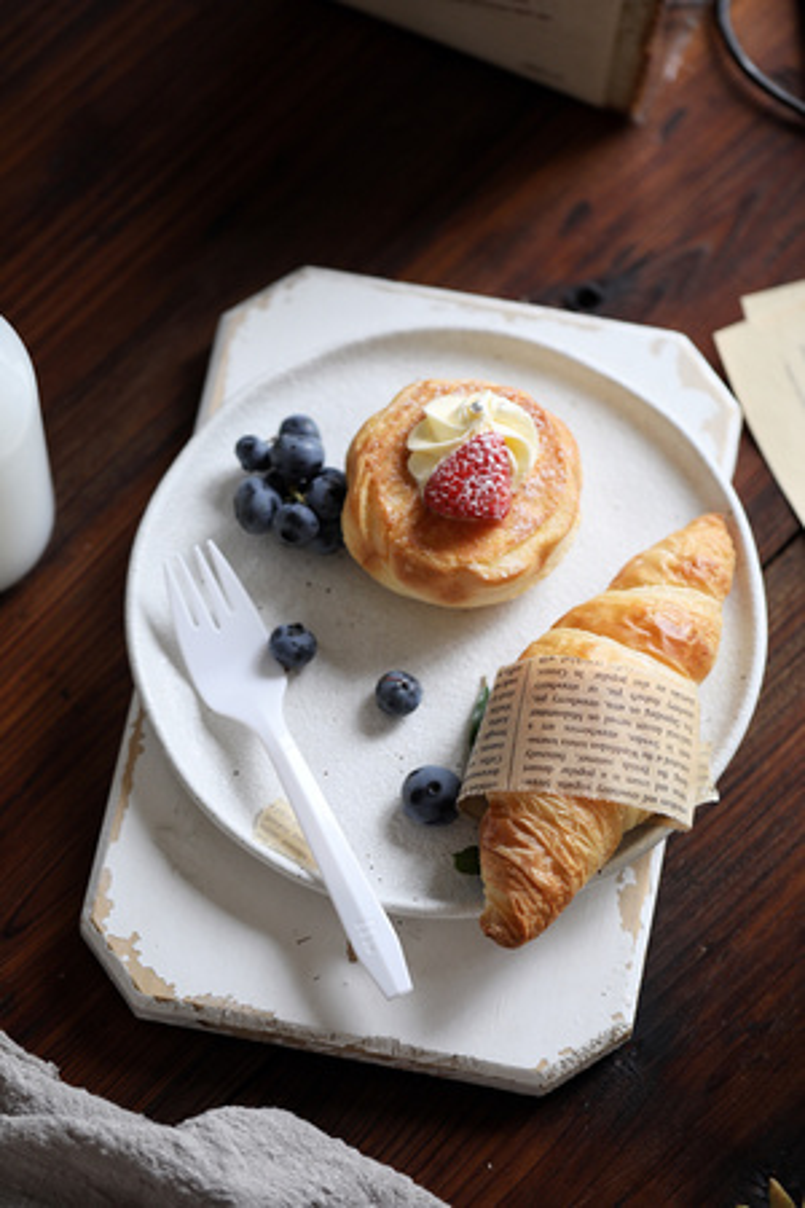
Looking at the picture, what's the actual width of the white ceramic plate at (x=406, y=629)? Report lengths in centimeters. Approx. 19.1 cm
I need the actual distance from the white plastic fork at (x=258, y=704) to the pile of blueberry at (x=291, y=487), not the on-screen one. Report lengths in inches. Approx. 2.9 in
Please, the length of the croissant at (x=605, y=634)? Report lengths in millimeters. Approx. 139 mm
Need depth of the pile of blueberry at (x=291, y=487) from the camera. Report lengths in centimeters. Approx. 72.9 cm
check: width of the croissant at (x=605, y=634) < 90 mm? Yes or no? Yes
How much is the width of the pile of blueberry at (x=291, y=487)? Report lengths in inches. Approx. 1.5 in
